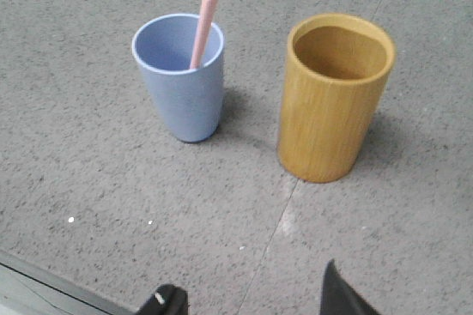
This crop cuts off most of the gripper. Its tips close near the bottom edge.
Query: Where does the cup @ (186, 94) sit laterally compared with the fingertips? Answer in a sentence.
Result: For the fingers to line up with the cup @ (186, 94), the hand should shift 5.4 cm left.
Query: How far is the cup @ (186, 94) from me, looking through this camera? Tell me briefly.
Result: The depth of the cup @ (186, 94) is 36.3 cm.
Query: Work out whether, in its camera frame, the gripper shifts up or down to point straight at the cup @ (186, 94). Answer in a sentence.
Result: In this camera frame, the fingers aim at the cup @ (186, 94) once they move up.
